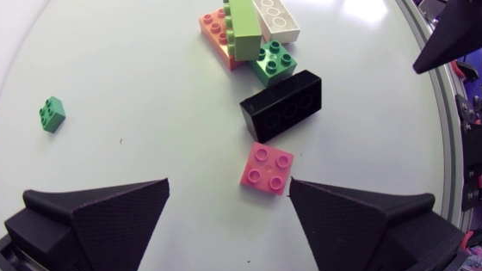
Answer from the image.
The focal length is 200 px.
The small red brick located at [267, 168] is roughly 0.03 metres across.
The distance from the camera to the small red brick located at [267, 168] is 0.13 metres.
